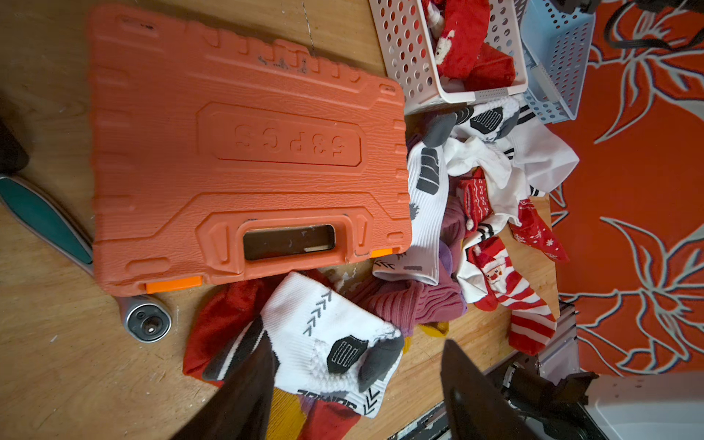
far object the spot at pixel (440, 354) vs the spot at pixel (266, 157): The spot at pixel (440, 354).
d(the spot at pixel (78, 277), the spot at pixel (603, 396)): 0.608m.
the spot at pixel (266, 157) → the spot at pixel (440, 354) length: 0.363m.
